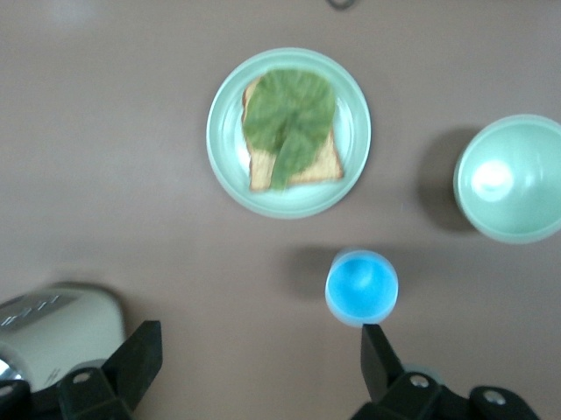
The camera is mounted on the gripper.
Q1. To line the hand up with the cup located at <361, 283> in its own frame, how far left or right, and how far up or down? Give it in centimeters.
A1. right by 11.1 centimetres, down by 5.2 centimetres

